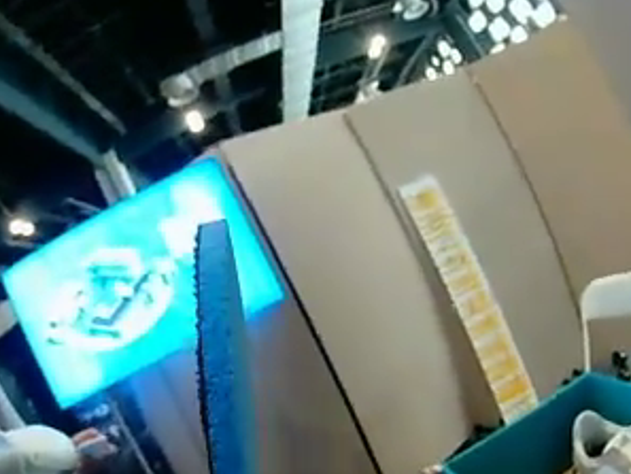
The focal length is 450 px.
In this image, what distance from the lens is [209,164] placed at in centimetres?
176.7

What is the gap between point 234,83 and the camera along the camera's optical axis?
7.02m

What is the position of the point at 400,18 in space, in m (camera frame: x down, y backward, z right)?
(-3.641, -6.651, 1.465)

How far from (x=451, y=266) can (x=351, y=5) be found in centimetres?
588.5

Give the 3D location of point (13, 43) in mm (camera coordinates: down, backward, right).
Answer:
(-2576, -4106, -3329)

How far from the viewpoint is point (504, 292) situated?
7.047ft

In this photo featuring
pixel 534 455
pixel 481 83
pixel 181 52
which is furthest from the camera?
pixel 181 52

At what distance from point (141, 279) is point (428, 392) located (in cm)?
138.6

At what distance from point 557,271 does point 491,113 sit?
91.0 centimetres

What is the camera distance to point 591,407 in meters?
0.58

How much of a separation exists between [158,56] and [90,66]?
3.184ft

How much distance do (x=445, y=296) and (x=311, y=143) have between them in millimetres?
959

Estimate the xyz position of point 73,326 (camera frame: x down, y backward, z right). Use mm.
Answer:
(325, -1585, -969)

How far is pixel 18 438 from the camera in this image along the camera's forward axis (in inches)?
18.87

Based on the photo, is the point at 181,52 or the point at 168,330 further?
the point at 181,52

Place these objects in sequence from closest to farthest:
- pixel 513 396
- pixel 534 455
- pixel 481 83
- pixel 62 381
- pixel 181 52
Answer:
1. pixel 534 455
2. pixel 62 381
3. pixel 513 396
4. pixel 481 83
5. pixel 181 52

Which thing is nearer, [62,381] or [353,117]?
[62,381]

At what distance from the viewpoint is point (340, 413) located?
1.81 m

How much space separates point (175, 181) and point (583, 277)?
2.08m

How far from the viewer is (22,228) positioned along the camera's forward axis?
18.747 feet

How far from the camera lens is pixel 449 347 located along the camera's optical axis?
208.7cm

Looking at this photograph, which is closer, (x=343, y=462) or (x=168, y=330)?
(x=168, y=330)

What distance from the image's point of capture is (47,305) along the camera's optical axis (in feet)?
5.18
